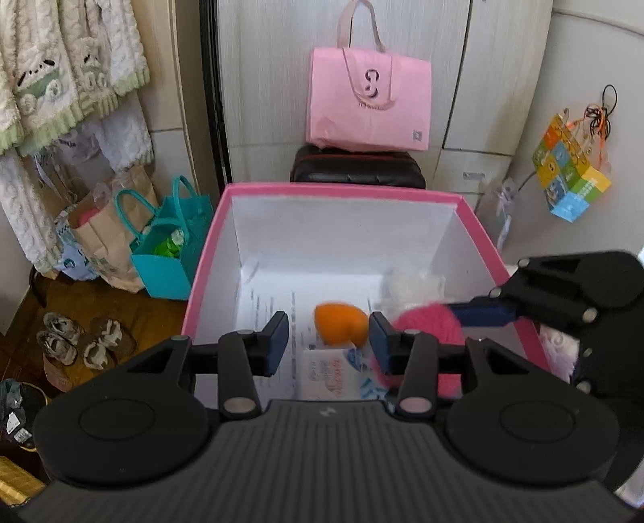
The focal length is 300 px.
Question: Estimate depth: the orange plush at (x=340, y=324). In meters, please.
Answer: The camera is 0.238 meters from the orange plush at (x=340, y=324).

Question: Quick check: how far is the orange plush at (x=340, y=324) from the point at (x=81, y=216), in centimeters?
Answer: That's roughly 95.5 centimeters.

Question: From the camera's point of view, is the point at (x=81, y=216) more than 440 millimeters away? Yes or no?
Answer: Yes.

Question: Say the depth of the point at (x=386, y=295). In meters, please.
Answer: Depth: 0.277 meters.

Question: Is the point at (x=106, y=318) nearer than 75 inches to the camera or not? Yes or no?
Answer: Yes.

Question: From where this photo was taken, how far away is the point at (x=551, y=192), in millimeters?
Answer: Depth: 679 millimeters.

